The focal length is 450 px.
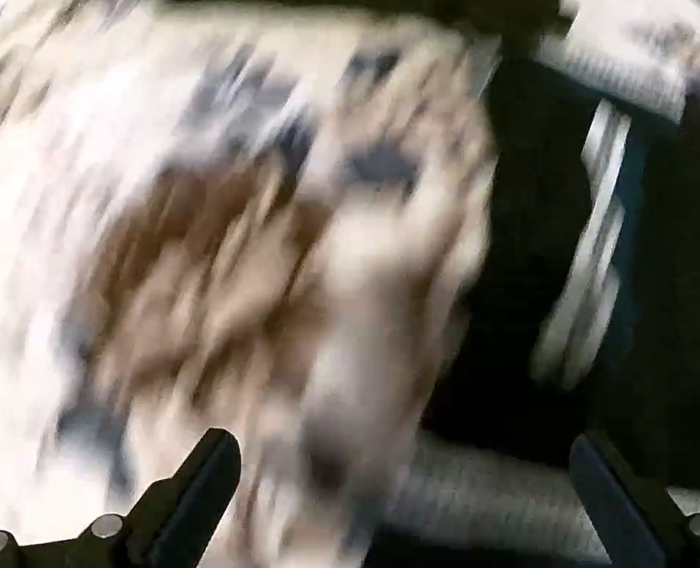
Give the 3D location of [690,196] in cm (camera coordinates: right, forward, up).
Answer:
(22.2, 22.8, 6.0)

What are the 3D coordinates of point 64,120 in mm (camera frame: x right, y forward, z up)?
(-216, 268, 121)

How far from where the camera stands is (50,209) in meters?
0.25

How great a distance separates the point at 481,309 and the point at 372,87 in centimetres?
14.8

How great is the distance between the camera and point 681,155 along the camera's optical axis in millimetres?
238

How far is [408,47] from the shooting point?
10.32 inches

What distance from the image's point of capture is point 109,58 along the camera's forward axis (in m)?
0.28

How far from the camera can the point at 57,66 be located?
28.8 centimetres

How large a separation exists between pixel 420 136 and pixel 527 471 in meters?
0.19

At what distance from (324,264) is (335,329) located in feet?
0.11

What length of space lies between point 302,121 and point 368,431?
17.4cm

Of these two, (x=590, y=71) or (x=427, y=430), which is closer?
(x=427, y=430)

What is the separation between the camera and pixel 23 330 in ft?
0.73

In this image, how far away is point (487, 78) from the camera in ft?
0.84

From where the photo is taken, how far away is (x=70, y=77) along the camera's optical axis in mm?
281

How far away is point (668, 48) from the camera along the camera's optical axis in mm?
273

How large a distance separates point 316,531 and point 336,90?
0.24 meters

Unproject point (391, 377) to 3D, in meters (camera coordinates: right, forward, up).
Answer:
(0.019, 0.205, -0.043)

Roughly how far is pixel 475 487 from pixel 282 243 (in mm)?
151

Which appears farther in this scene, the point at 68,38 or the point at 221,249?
the point at 68,38
